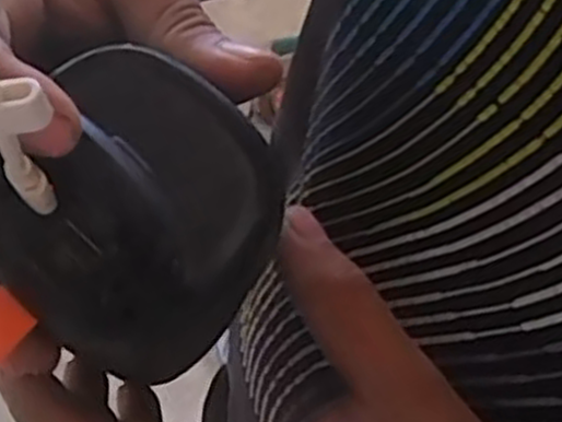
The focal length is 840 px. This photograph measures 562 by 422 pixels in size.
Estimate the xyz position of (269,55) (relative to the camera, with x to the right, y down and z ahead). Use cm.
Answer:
(-0.3, -4.3, 22.9)

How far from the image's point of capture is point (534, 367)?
25.7 cm

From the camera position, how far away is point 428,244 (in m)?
0.281

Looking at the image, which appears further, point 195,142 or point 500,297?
point 500,297

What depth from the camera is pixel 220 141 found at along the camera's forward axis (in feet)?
0.707

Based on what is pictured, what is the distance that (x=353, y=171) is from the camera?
293mm

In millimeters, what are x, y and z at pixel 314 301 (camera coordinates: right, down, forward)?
(9, 26, 251)

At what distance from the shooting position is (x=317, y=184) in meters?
0.305

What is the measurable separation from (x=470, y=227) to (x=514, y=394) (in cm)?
5.0

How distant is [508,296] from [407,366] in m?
0.037

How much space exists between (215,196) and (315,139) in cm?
9.8

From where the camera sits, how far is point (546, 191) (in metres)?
0.243

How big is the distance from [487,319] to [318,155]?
7.8cm

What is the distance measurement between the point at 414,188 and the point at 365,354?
2.32 inches

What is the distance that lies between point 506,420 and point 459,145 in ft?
0.274

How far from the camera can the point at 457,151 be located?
259 millimetres

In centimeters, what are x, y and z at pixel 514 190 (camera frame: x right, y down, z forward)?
(6.5, -0.6, 24.9)

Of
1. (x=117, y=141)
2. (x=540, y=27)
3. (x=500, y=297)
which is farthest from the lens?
(x=500, y=297)

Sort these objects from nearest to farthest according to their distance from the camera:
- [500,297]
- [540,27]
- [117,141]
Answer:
1. [117,141]
2. [540,27]
3. [500,297]

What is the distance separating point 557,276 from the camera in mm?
246

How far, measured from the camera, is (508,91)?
0.240m

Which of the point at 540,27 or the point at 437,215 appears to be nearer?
the point at 540,27

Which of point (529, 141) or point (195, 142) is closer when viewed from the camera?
point (195, 142)
